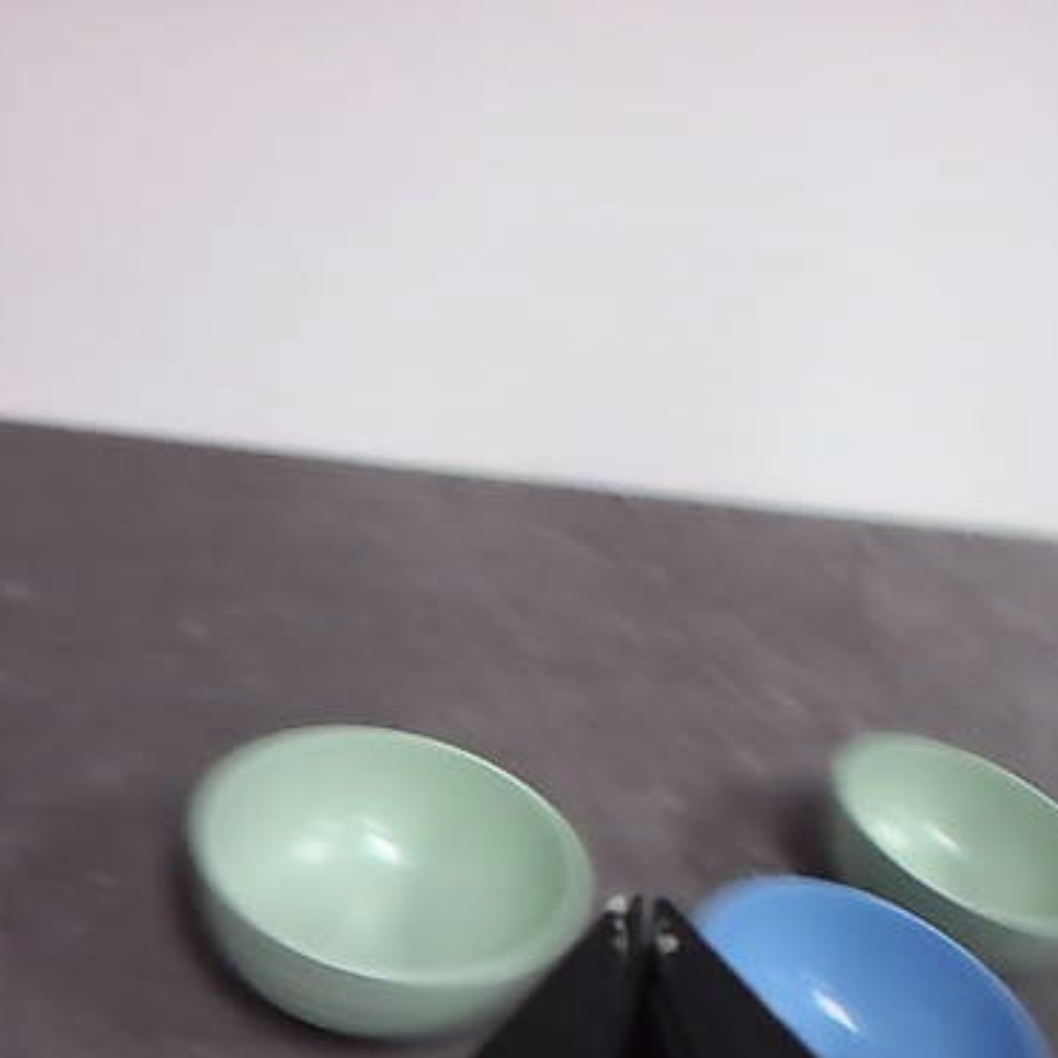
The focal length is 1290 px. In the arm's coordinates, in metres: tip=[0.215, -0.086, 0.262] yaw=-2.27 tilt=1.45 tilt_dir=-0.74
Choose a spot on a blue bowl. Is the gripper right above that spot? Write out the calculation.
Blue bowl: pixel (883, 1016)
Where the gripper would land: below the image
Offset right in the image ≈ 0.180 m
Offset up in the image ≈ 0.299 m
Image right, in the arm's axes = (cos(yaw), sin(yaw)) = (cos(-2.27), sin(-2.27)) = (-0.644, -0.765)
Image up, in the arm's axes = (-sin(yaw), cos(yaw)) = (0.765, -0.644)
Move = offset right × image right + offset up × image up = 0.180 × (-0.644, -0.765) + 0.299 × (0.765, -0.644) = (0.113, -0.330) m
Goal = tip + move = (0.215, -0.086) + (0.113, -0.330) = (0.328, -0.416) m
Length of the move = √(0.113² + (-0.330)²) = 0.349 m
Lined up (within 0.02 m)? 0.349 ≥ 0.02, so no
